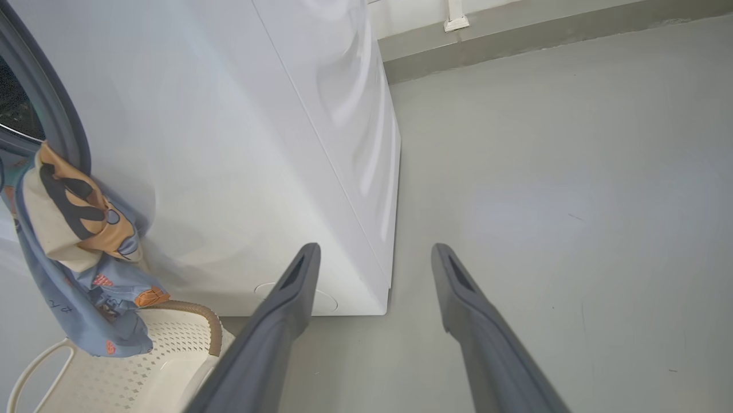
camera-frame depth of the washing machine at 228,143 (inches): 7
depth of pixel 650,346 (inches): 11
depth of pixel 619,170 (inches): 17
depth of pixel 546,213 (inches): 16
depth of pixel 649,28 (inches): 25
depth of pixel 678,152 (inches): 16
